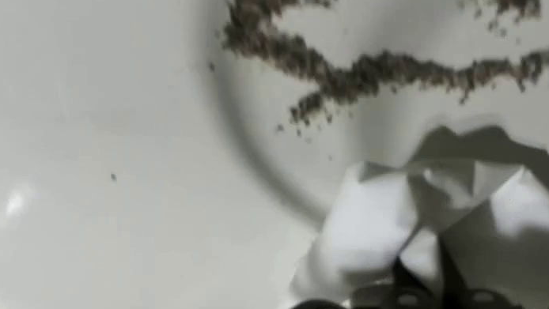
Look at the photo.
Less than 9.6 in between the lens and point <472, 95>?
yes
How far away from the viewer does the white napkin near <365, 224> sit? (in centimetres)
14.3 cm
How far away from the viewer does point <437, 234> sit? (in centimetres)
14.8 cm
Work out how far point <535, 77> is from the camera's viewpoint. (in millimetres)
157 mm
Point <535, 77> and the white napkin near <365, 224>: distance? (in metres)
0.064 m
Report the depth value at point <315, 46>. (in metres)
0.157 m
